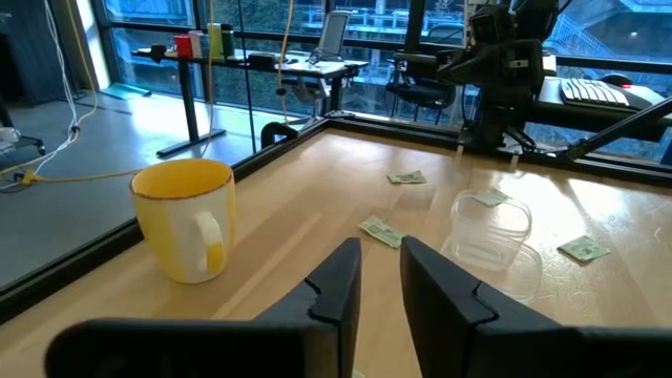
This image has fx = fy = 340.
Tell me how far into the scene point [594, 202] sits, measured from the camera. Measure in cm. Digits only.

53.1

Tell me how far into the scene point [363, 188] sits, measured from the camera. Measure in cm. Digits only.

53.6

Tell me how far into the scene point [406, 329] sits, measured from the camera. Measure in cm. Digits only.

29.2

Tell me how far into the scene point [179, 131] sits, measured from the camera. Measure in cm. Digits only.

315.4

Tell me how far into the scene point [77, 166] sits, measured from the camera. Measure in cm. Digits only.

238.3

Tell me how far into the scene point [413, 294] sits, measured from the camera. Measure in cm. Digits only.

8.8

